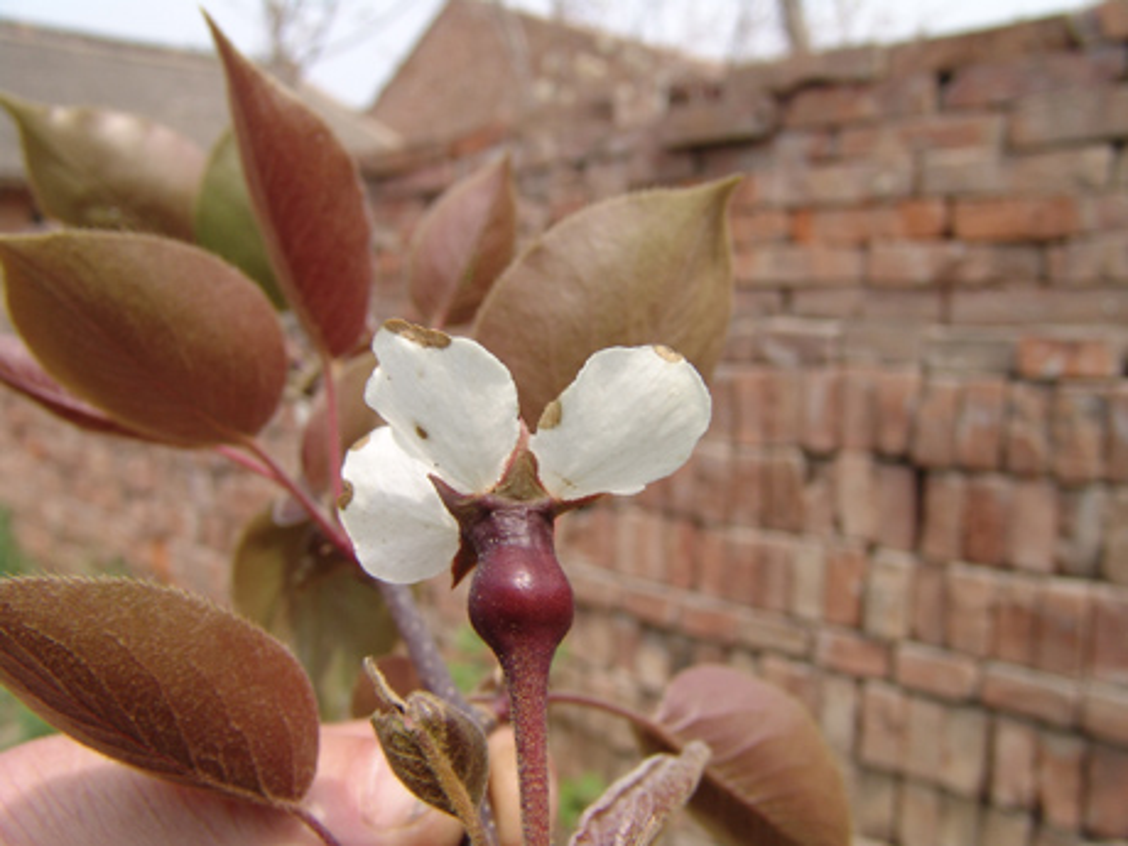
[INFO] the white petal at x=621, y=423 measured width (m): 0.010
[INFO] the reddish brown leaf at x=302, y=204 max extent (m): 0.038
[INFO] the white petal at x=621, y=423 observed depth (m): 0.110
[INFO] the reddish brown leaf at x=302, y=204 camera depth (m): 0.149
